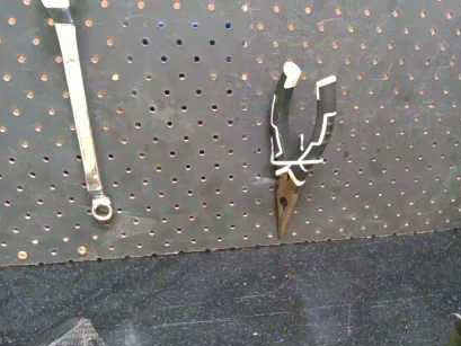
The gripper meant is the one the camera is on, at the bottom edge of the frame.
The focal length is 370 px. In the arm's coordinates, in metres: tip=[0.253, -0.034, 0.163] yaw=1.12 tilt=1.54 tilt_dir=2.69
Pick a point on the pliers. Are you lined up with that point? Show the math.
Pliers: pixel (293, 169)
Going straight down, the gripper lands: below the image
Offset right in the image: about 0.016 m
Offset up in the image: about 0.231 m
Image right, in the arm's axes = (cos(yaw), sin(yaw)) = (cos(1.12), sin(1.12)) = (0.436, 0.900)
Image up, in the arm's axes = (-sin(yaw), cos(yaw)) = (-0.900, 0.436)
Move = offset right * image right + offset up * image up = 0.016 * (0.436, 0.900) + 0.231 * (-0.900, 0.436) = (-0.201, 0.115) m
New position = tip + move = (0.253, -0.034) + (-0.201, 0.115) = (0.052, 0.081) m
Distance to move = sqrt((-0.201)^2 + 0.115^2) = 0.232 m
Lined up (within 0.02 m)? 0.232 >= 0.02, so no
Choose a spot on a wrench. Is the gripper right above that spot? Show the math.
Wrench: pixel (72, 68)
Going straight down, the gripper lands: below the image
Offset right in the image: about -0.156 m
Offset up in the image: about 0.207 m
Image right, in the arm's axes = (cos(yaw), sin(yaw)) = (cos(1.12), sin(1.12)) = (0.436, 0.900)
Image up, in the arm's axes = (-sin(yaw), cos(yaw)) = (-0.900, 0.436)
Move = offset right * image right + offset up * image up = -0.156 * (0.436, 0.900) + 0.207 * (-0.900, 0.436) = (-0.254, -0.050) m
New position = tip + move = (0.253, -0.034) + (-0.254, -0.050) = (-0.001, -0.084) m
Distance to move = sqrt((-0.254)^2 + (-0.050)^2) = 0.259 m
Lined up (within 0.02 m)? 0.259 >= 0.02, so no
